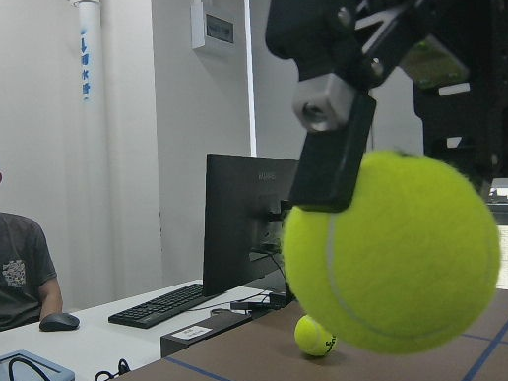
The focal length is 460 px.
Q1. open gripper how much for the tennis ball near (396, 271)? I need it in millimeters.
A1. approximately 68 millimeters

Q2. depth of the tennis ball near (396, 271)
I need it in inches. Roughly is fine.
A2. approximately 6 inches

